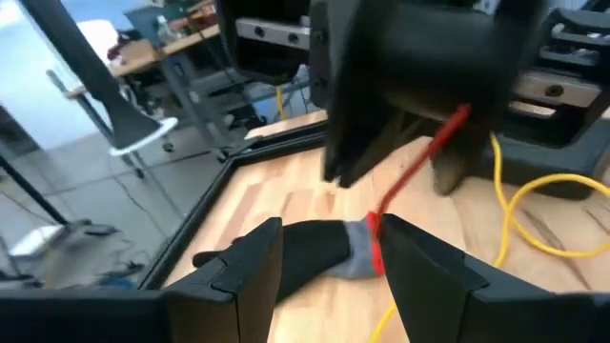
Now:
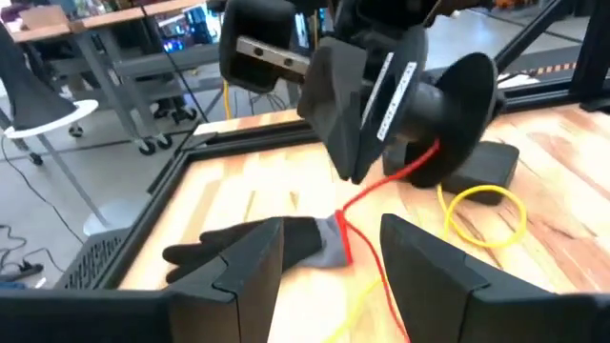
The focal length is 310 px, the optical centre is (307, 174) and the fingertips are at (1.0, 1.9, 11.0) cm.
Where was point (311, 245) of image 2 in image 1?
[338, 252]
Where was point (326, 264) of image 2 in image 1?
[354, 274]
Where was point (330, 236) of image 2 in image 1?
[359, 242]
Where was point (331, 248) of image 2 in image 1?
[359, 255]
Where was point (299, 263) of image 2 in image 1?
[326, 272]
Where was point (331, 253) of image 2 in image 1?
[359, 262]
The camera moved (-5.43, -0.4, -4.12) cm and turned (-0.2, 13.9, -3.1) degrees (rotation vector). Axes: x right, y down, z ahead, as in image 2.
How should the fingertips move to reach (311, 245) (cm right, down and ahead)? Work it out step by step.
In image 1: (338, 252)
Lens distortion: small
With the camera's turn undone = (338, 252) rotated by (0.2, -13.9, 3.1) degrees = (258, 251)
Disparity in x = 258 - 311 = -53 px
Pixels from centre = 258 - 307 = -49 px
Depth = (focal length × move right - pixels from centre × move ahead) / disparity = (310 × (-5.43) - (-49) × (-4.12)) / (-53) = (-1683.3 - 201.88) / (-53) = -1885.18 / (-53) = 35.6 cm
Right of the camera = (x - centre x) × depth / focal length = (311 - 307) × 35.6 / 310 = 0.5 cm
Down from the camera = (y - centre y) × depth / focal length = (245 - 174) × 35.6 / 310 = 8.2 cm
From the fingertips = (right, down, depth) - fingertips = (0.5, 8.2, 35.6) - (1.0, 1.9, 11.0) = (-0.5, 6.3, 24.6) cm
Between the fingers? no
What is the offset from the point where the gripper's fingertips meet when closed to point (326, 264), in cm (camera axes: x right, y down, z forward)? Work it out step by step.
In image 1: (354, 274)
Lens distortion: small
With the camera's turn undone = (354, 274) rotated by (0.2, -13.9, 3.1) degrees = (273, 273)
Disparity in x = 273 - 326 = -53 px
Pixels from centre = 273 - 307 = -34 px
Depth = (focal length × move right - pixels from centre × move ahead) / disparity = (310 × (-5.43) - (-34) × (-4.12)) / (-53) = (-1683.3 - 140.08) / (-53) = -1823.38 / (-53) = 34.4 cm
Right of the camera = (x - centre x) × depth / focal length = (326 - 307) × 34.4 / 310 = 2.1 cm
Down from the camera = (y - centre y) × depth / focal length = (264 - 174) × 34.4 / 310 = 10.0 cm
From the fingertips = (right, down, depth) - fingertips = (2.1, 10.0, 34.4) - (1.0, 1.9, 11.0) = (1.1, 8.1, 23.4) cm
Between the fingers? no
